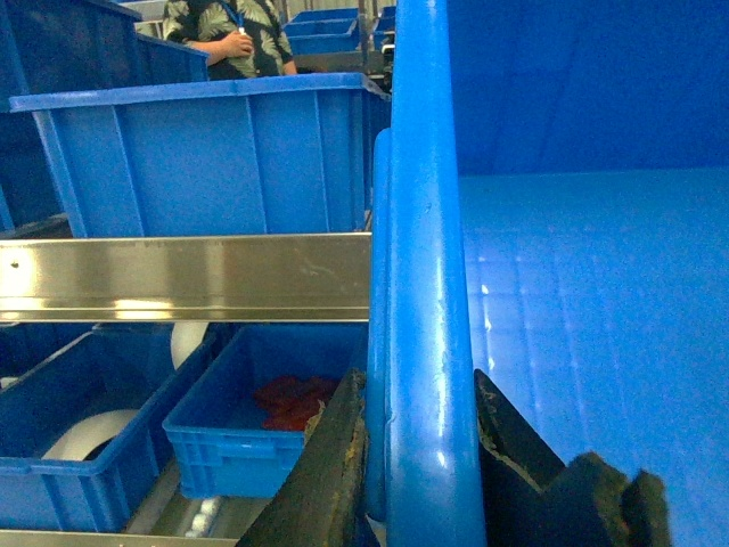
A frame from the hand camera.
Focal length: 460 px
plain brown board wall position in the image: No plain brown board wall in this image
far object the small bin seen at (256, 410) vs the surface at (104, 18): The small bin seen at (256, 410)
